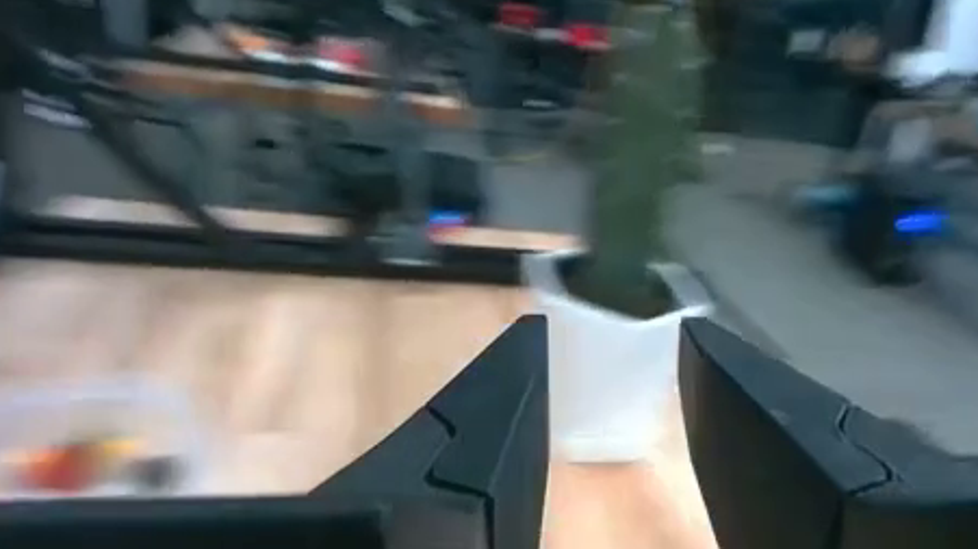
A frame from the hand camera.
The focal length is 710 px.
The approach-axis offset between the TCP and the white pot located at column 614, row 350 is 36.6 cm.
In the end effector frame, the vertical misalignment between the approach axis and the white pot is 21.7 cm down.
